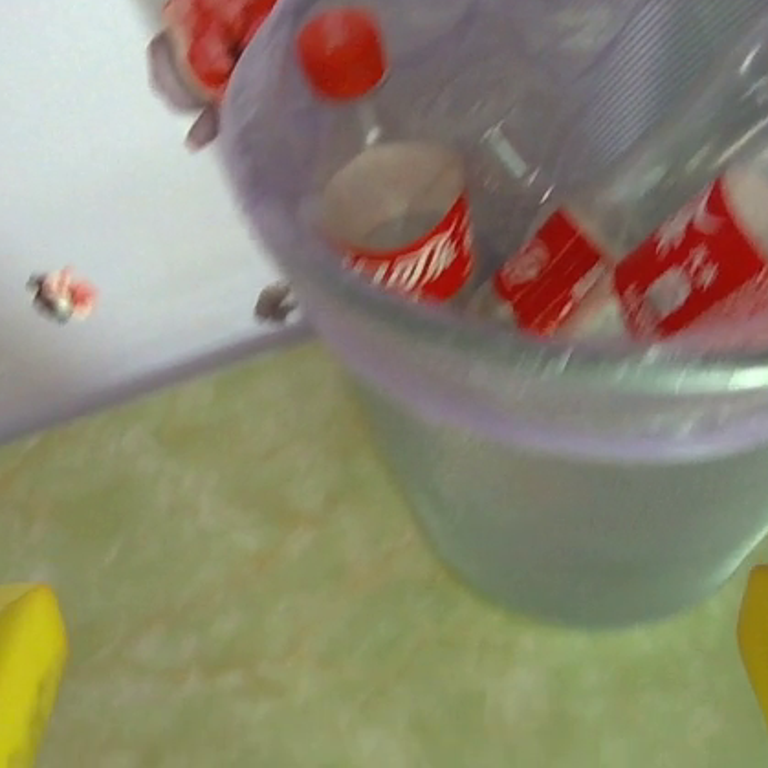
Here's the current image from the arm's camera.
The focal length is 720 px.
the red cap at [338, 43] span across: 2.8 cm
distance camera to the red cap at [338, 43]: 24.0 cm
